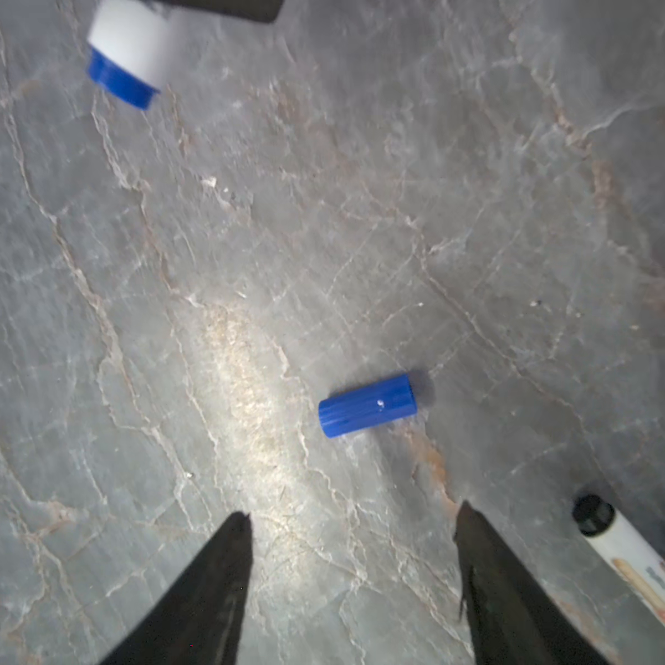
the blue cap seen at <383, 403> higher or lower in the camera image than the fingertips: Higher.
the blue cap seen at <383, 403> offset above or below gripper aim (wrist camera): Up by 0.4 cm.
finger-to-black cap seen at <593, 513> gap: 8.6 cm.
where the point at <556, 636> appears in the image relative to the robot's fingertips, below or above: Below.
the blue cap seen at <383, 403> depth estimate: 13.2 cm.
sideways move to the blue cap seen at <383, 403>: Right by 1.2 cm.
